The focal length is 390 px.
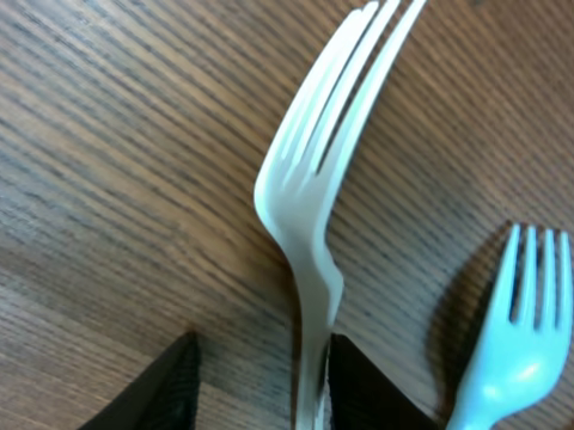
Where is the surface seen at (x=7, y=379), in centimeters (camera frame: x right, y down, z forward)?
(-6.8, 4.0, 8.9)

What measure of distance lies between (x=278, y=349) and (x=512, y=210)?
6.8 centimetres

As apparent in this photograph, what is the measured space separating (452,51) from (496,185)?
0.034m

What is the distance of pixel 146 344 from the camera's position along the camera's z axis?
93 mm

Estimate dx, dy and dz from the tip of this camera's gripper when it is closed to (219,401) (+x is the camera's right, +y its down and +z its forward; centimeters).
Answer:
(-1.2, 1.5, 0.6)

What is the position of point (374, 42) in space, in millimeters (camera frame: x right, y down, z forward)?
(18, -36, 81)

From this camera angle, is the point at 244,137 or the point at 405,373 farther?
the point at 405,373

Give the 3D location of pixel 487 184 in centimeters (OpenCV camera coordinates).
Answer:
(4.8, -0.7, 9.5)

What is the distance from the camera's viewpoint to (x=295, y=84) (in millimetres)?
81

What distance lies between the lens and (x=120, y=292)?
0.088 meters

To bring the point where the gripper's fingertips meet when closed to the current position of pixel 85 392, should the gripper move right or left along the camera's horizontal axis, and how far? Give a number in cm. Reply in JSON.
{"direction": "left", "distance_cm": 4.4}

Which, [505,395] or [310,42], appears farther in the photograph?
[505,395]

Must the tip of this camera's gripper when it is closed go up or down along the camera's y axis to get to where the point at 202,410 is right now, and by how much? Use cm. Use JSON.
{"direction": "down", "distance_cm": 1.8}

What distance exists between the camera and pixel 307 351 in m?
0.100

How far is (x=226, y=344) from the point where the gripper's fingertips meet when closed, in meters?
0.009

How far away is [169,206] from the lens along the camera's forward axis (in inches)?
3.31

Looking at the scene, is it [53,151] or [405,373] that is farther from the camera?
[405,373]

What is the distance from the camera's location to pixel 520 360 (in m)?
0.098

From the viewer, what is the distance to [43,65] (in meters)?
0.072

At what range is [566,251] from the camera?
0.333 ft

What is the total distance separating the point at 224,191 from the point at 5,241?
49mm

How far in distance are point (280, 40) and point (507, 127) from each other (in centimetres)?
5.6

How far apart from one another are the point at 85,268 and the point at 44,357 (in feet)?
0.086

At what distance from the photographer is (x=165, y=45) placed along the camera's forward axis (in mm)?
75

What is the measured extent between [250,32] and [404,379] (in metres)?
0.097
